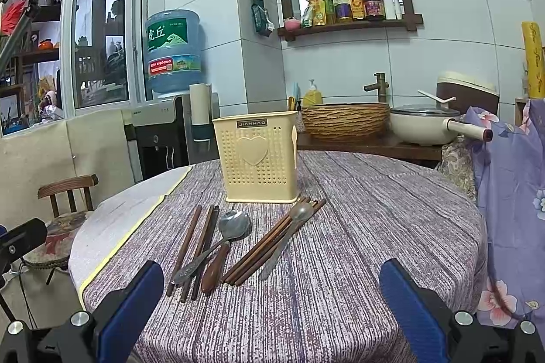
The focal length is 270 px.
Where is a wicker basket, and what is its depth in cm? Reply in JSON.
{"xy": [324, 121], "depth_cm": 99.0}
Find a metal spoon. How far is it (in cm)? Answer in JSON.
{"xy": [300, 213], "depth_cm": 38.4}
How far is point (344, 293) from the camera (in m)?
0.23
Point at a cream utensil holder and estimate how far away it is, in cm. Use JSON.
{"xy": [256, 146], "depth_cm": 44.8}
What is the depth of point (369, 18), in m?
1.03
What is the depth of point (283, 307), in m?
0.23
